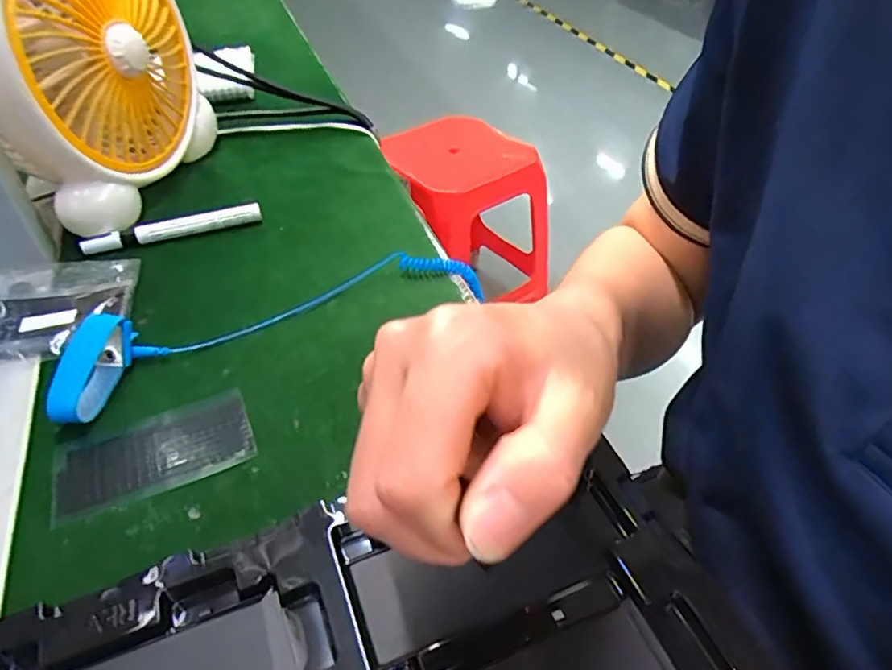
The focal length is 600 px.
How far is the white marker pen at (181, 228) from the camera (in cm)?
50.1
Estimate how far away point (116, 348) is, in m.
0.410
